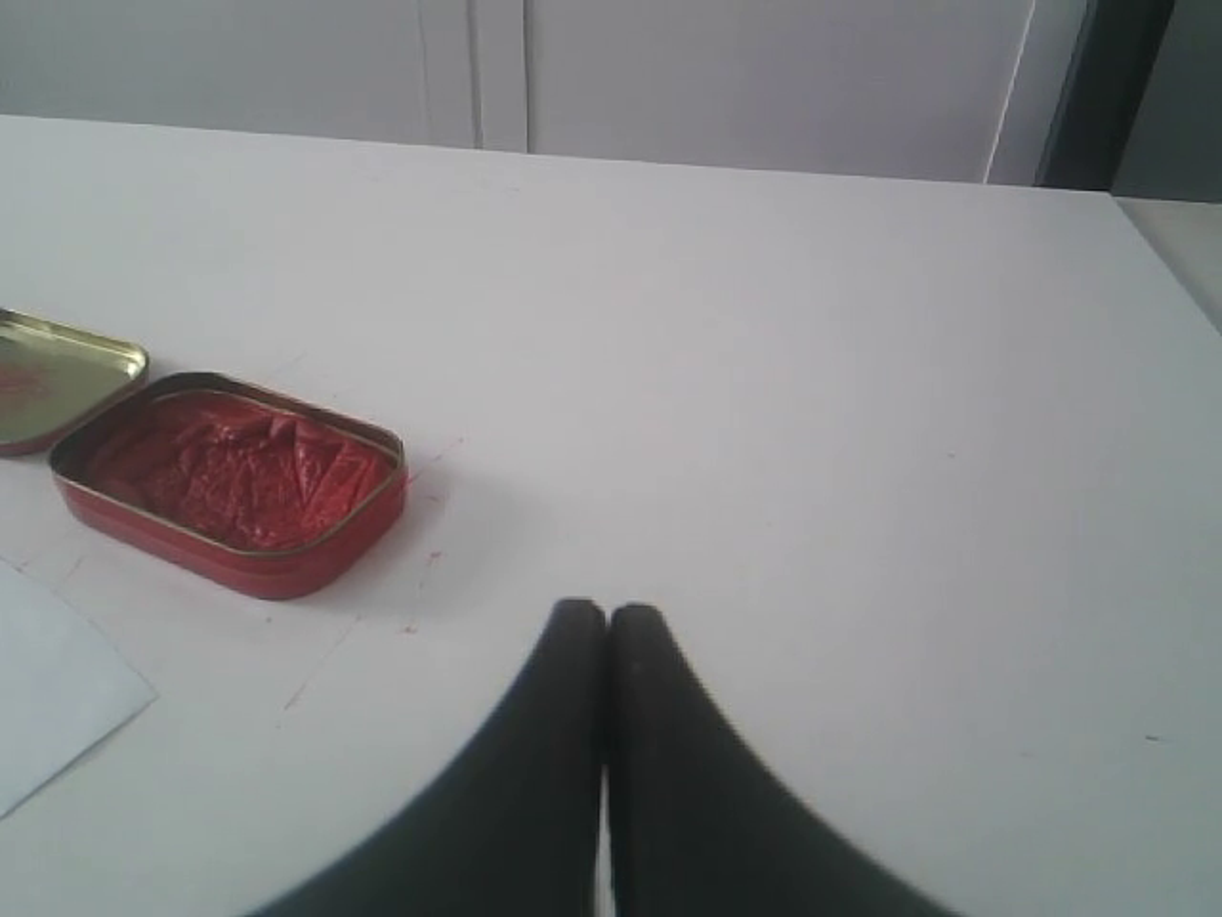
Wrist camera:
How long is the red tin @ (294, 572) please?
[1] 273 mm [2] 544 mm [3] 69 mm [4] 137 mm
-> 4
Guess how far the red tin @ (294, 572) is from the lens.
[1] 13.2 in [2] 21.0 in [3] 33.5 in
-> 1
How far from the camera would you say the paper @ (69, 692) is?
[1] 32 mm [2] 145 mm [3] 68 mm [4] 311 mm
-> 4
